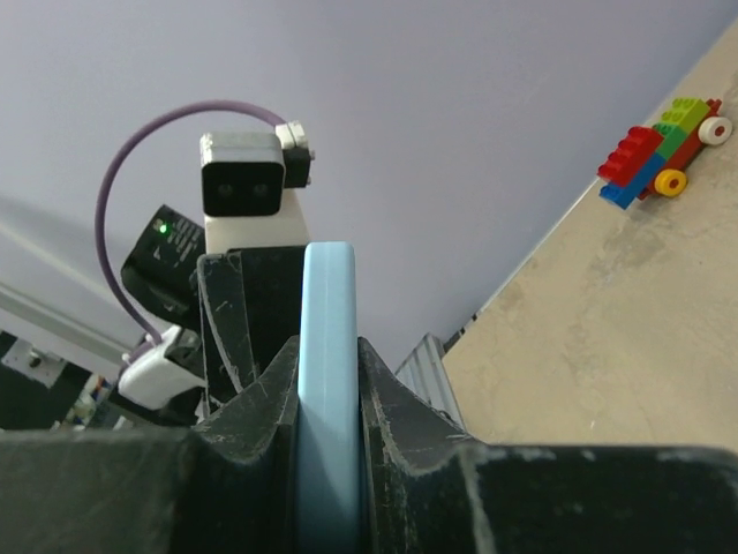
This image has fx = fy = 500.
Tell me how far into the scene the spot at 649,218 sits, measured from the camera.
572 millimetres
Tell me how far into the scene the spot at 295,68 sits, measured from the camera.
682 millimetres
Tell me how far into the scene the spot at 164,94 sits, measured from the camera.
711 millimetres
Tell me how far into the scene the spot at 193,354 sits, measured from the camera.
389 millimetres
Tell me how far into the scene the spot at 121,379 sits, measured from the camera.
536 millimetres
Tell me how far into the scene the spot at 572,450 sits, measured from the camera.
34 millimetres
